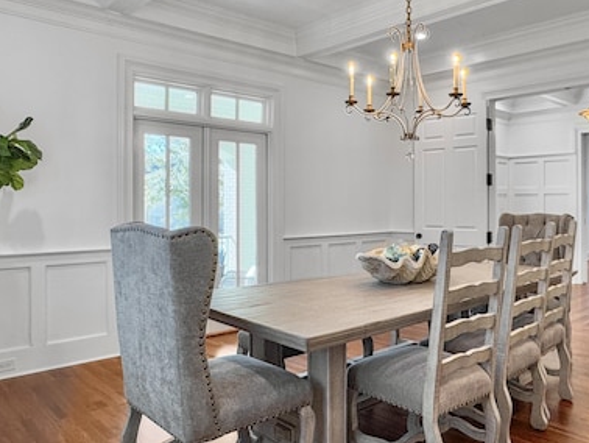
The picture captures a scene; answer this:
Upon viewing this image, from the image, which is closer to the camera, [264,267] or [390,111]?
[390,111]

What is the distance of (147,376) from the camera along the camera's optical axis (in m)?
1.92

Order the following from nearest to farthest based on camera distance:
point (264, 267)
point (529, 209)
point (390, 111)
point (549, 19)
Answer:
point (390, 111) < point (549, 19) < point (264, 267) < point (529, 209)

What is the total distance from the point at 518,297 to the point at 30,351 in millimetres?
3265

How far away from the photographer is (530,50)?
4550 millimetres

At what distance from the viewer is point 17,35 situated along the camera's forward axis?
12.4ft

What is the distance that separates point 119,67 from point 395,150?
328 cm

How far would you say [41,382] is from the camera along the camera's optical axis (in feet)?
12.0

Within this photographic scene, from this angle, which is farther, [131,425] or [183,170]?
[183,170]

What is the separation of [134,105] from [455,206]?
11.1ft

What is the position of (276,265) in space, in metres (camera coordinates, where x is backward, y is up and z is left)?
(-5.12, -0.43, 0.16)

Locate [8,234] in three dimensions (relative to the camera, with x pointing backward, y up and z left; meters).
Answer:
(-3.77, -0.08, 1.92)

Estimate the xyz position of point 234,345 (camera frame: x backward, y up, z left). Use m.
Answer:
(-4.43, -1.02, 0.48)

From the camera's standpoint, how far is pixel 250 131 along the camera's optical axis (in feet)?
16.4

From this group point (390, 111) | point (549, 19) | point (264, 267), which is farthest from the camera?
point (264, 267)

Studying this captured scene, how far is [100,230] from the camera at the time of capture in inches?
163

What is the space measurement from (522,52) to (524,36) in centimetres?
14

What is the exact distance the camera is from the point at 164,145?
177 inches

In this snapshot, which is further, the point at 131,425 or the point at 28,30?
the point at 28,30

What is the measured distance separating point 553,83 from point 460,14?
1472 mm

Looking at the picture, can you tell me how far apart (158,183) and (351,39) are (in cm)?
207

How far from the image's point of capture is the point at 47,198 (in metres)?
3.91

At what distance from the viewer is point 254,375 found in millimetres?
2049
